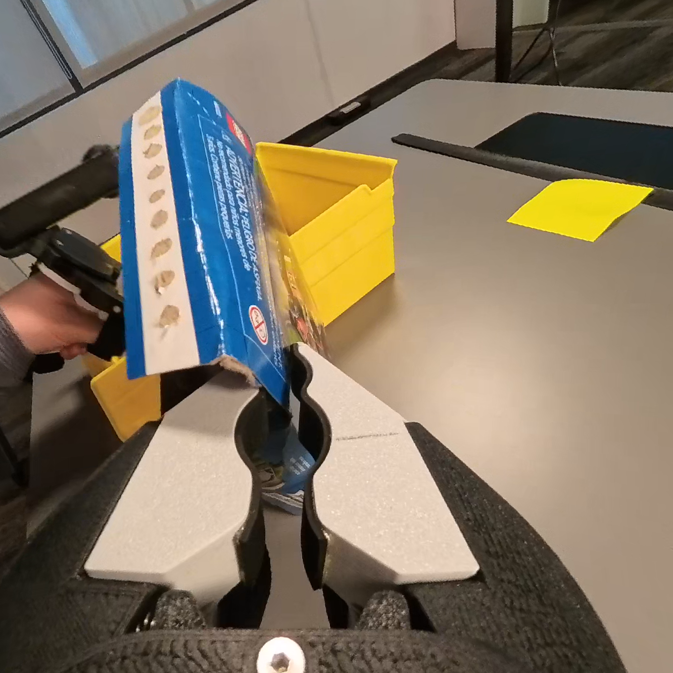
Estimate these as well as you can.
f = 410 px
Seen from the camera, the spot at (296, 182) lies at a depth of 449 mm.
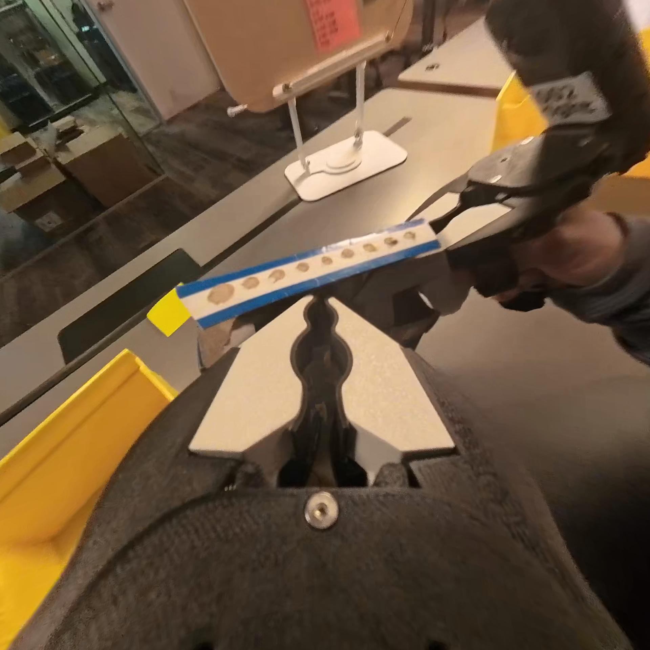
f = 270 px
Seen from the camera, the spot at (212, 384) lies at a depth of 81 mm.
